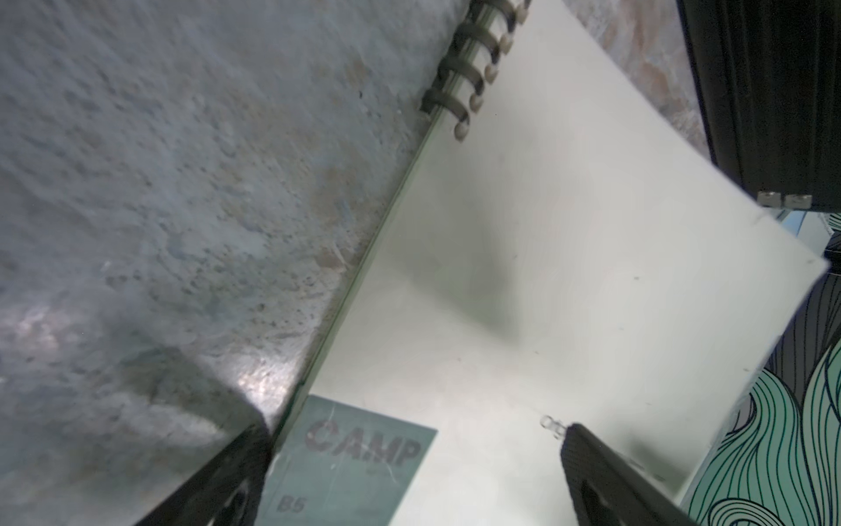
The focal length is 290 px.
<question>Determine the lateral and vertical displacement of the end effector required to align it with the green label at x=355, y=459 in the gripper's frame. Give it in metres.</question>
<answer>left: 0.022m / down: 0.021m</answer>
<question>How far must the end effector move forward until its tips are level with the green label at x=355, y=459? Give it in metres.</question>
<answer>0.005m</answer>
